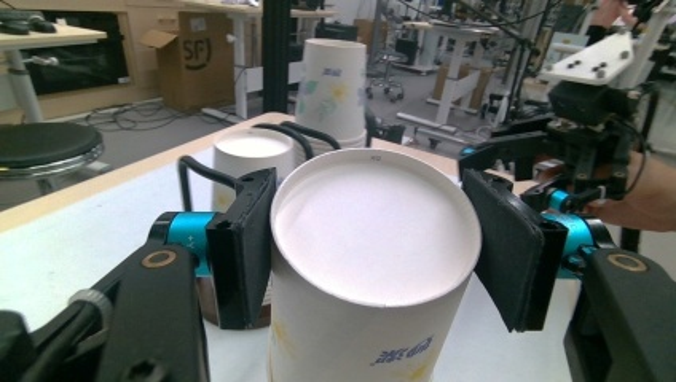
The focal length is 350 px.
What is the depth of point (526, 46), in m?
1.480
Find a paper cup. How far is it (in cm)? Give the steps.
Location: (332, 99)
Edges: (301, 88), (363, 89)
Apparent span = sqrt((363 - 301)**2 + (89 - 88)**2) = 62 px
Real span ~ 5.5 cm
Distance from the camera = focal length * real span / apparent span = 350 * 5.5 / 62 = 31.0 cm
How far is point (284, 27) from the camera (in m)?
1.326
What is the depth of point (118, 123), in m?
2.148
